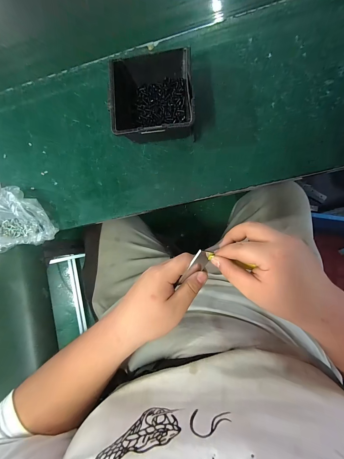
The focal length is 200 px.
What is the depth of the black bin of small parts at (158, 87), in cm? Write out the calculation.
Endpoints: (153, 53), (152, 141)
Physical span ≈ 13.6 cm
Span in the image = √((153 − 152)² + (141 − 53)²) = 88 px
Depth = focal length × physical span ÷ span in the image = 200 × 13.6 ÷ 88 = 30.9 cm
